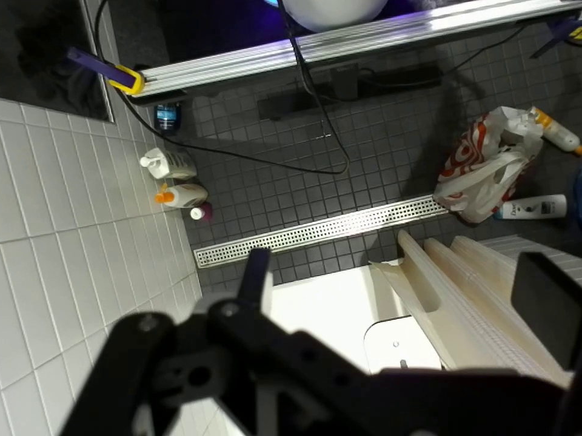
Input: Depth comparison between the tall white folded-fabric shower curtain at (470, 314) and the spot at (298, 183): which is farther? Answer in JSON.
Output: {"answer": "spot at (298, 183)"}
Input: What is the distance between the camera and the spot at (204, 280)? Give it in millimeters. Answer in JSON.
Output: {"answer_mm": 1569}
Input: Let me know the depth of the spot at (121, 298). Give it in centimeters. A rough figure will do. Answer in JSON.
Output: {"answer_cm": 109}
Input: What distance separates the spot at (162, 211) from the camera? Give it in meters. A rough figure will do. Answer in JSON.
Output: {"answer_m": 1.42}
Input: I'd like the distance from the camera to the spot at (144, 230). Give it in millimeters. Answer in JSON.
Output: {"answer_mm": 1285}
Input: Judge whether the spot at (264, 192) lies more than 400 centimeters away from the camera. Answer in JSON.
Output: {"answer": false}
